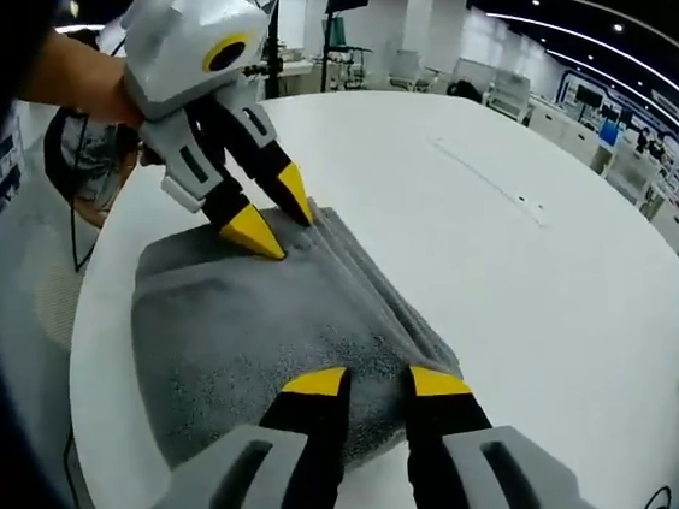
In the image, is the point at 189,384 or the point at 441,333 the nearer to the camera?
the point at 189,384

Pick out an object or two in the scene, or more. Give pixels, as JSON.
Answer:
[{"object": "person", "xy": [86, 158]}]

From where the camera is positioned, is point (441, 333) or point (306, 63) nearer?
point (441, 333)

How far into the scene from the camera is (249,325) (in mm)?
135

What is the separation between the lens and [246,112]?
0.161m

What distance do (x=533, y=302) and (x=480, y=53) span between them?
5816 millimetres

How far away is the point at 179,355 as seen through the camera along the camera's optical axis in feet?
0.382

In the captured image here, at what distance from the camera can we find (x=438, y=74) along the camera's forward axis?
8.476ft

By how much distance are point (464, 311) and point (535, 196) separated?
0.270 m

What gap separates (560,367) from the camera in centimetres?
12.8

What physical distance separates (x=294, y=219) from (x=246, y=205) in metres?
0.051

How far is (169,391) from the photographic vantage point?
10.0cm

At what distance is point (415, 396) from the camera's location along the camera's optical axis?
0.272 ft

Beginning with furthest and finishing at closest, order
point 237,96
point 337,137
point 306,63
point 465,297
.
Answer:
point 306,63, point 337,137, point 465,297, point 237,96

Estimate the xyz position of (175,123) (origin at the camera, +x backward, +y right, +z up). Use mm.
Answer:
(-116, -102, 78)

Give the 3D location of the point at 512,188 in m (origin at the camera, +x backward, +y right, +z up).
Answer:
(-0.307, 0.253, 0.101)

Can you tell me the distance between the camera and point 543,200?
29.3 cm

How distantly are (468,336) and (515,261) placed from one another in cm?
10.7
